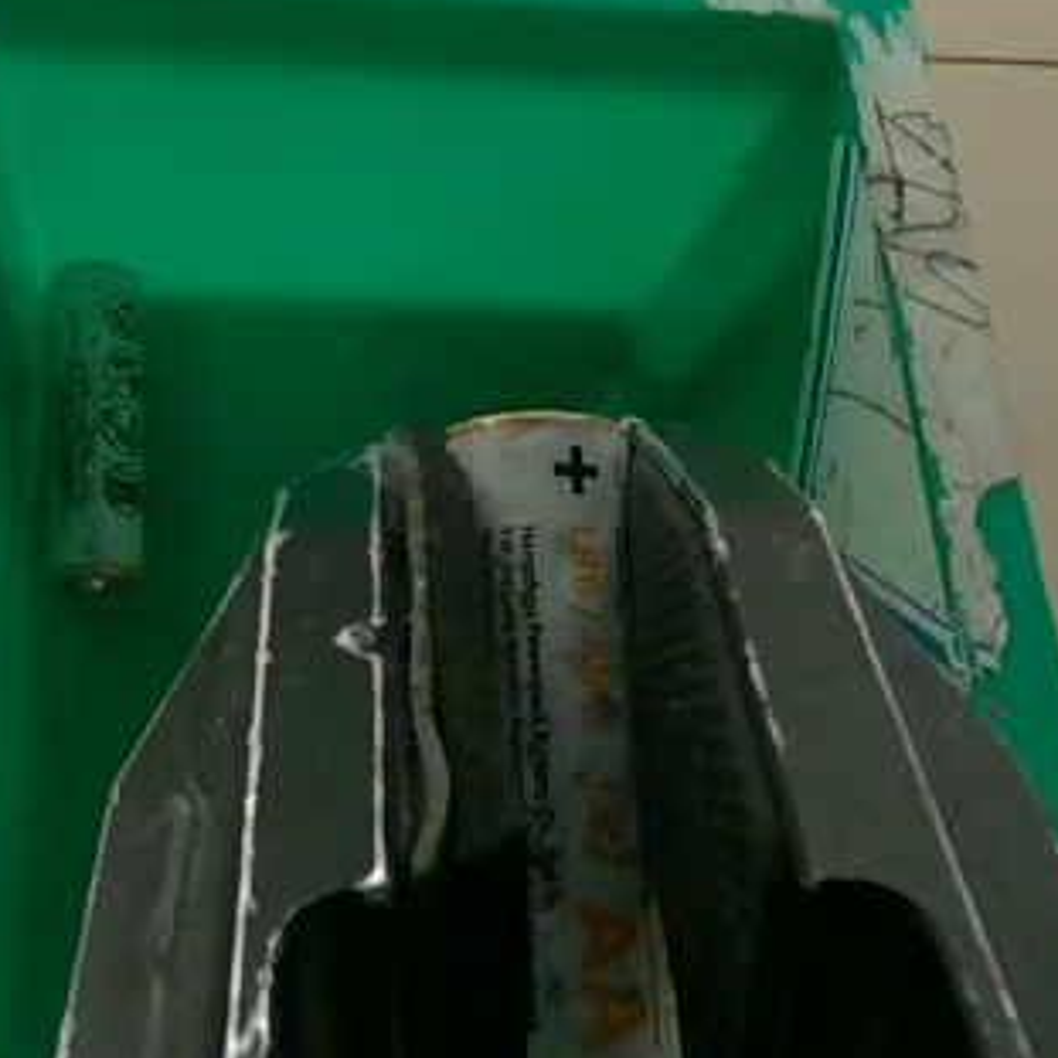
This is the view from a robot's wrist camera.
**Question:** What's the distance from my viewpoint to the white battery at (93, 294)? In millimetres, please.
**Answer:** 170

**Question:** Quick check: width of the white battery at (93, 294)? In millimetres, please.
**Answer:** 10

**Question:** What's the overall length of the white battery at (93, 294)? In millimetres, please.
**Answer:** 41

